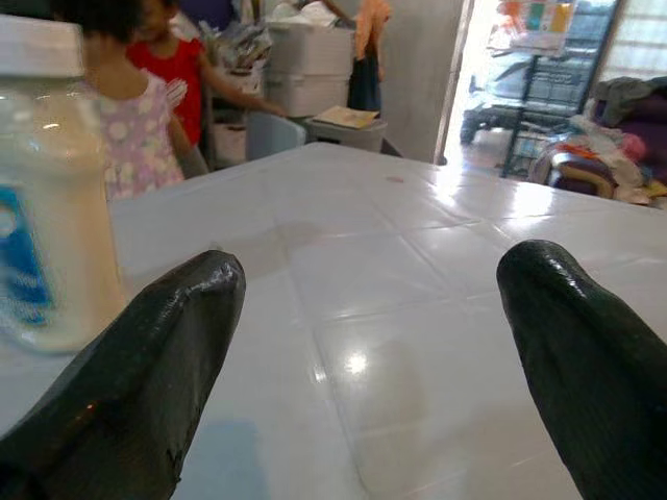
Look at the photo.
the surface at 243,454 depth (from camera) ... 0.171 meters
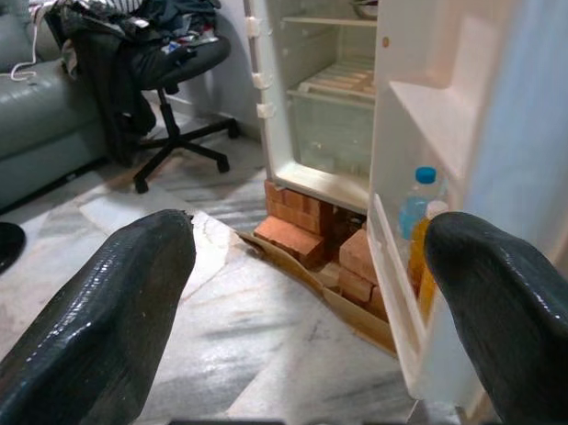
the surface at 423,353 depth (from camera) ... 0.406 meters
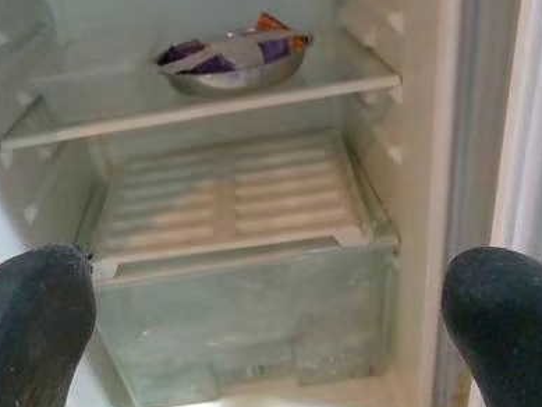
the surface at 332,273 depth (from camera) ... 0.624 meters
